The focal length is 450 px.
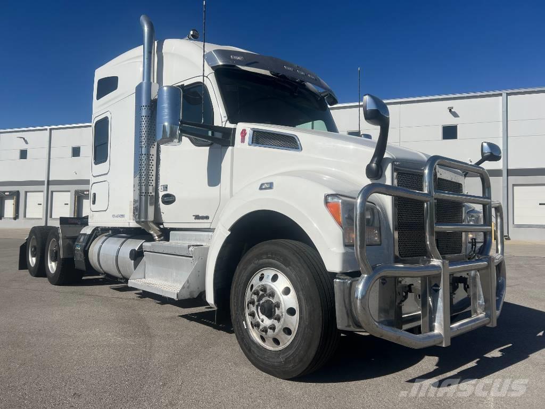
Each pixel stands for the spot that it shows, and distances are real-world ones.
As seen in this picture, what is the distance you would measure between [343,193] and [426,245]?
72cm

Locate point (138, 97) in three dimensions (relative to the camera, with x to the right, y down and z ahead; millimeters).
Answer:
(-1674, -1330, 5570)

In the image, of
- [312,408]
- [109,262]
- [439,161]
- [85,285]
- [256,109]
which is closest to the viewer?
[312,408]

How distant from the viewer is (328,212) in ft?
10.1

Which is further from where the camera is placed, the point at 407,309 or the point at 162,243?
the point at 162,243

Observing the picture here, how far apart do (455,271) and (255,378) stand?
1.66 metres

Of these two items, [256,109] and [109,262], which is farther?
[109,262]

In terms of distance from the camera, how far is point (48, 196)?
1291 inches

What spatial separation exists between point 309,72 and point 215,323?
10.2 ft

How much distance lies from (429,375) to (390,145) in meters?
1.89

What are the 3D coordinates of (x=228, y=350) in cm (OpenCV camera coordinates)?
(-39, 131, 400)

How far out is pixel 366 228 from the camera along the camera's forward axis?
3129mm

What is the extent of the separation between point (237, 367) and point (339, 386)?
85cm

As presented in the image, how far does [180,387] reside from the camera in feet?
10.4

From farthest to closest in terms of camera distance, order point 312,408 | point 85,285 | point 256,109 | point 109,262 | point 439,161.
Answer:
point 85,285, point 109,262, point 256,109, point 439,161, point 312,408

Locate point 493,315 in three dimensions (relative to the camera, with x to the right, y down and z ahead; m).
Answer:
(1.74, 0.88, 3.53)

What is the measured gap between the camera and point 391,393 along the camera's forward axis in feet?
10.2

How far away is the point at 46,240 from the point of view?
8.48 metres

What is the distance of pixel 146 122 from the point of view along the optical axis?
5.48 meters

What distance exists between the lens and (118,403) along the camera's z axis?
2.88 metres

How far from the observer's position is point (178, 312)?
219 inches

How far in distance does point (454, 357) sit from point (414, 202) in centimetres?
151

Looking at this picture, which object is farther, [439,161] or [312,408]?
[439,161]
